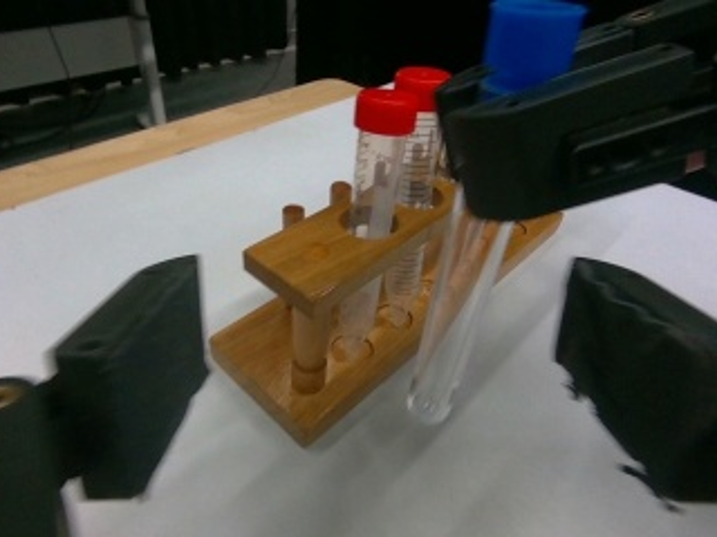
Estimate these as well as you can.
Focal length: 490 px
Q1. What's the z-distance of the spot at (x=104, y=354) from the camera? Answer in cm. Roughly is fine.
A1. roughly 7 centimeters

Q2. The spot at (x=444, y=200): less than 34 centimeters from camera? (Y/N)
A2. Y

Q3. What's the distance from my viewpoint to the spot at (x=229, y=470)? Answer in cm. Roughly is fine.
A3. roughly 19 centimeters

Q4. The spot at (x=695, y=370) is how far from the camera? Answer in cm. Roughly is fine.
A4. roughly 7 centimeters

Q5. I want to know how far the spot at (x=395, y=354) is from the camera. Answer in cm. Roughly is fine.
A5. roughly 23 centimeters

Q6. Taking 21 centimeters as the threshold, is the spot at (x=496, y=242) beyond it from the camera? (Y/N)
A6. N

